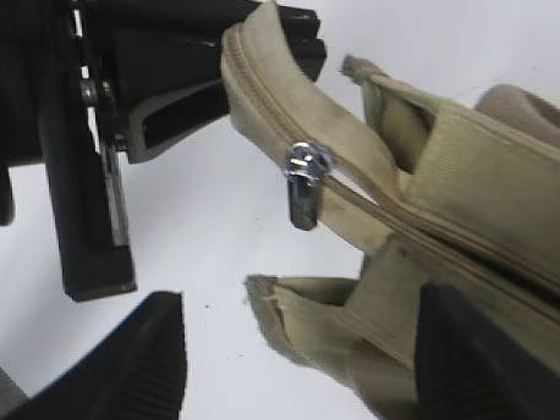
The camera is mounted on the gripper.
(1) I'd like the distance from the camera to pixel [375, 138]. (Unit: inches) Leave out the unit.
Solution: 7.4
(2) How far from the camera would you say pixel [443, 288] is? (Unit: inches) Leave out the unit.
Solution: 4.5
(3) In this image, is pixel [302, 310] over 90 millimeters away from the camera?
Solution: Yes.
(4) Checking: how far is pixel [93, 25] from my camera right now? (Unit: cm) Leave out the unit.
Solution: 17.9
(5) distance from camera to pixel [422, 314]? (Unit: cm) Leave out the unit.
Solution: 11.3
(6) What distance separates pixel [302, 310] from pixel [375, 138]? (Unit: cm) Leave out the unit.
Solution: 6.2
